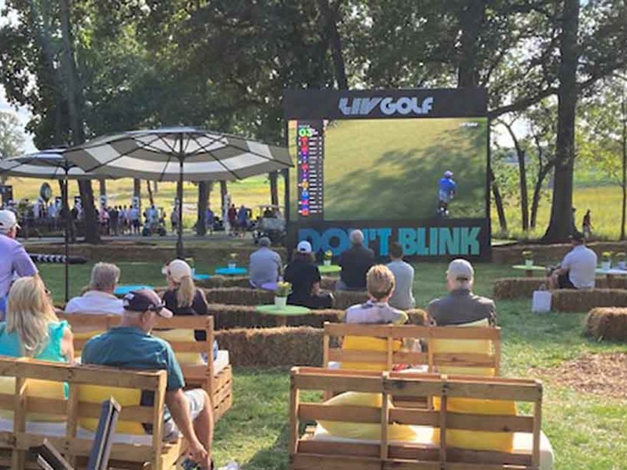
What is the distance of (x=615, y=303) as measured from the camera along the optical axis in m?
12.2

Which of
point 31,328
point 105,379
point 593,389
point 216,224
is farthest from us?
point 216,224

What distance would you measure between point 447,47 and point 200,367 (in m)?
20.8

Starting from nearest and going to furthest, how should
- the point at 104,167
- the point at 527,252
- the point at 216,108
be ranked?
the point at 104,167 → the point at 527,252 → the point at 216,108

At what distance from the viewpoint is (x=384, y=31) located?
24666 millimetres

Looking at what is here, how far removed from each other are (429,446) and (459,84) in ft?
73.6

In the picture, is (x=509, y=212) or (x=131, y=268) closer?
(x=131, y=268)

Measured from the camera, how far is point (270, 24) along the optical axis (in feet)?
79.1

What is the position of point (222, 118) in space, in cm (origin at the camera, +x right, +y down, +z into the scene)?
(-337, -433, 2937)

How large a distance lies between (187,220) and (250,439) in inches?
1801

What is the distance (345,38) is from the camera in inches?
1098

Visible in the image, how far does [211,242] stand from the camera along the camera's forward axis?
31630mm

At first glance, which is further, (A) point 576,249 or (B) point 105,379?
(A) point 576,249

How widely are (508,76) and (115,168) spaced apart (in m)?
19.7

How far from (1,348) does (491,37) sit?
21458 millimetres

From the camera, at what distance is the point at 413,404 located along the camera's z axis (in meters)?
5.62

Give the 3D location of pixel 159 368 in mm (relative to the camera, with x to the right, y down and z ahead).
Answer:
(-754, 651, 3875)

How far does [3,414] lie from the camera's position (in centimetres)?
395

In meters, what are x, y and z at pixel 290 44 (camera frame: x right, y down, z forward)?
(-0.74, -6.09, 25.44)

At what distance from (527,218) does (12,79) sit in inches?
904

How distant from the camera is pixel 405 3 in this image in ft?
78.9

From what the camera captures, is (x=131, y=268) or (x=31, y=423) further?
(x=131, y=268)

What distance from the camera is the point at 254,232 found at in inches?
1265
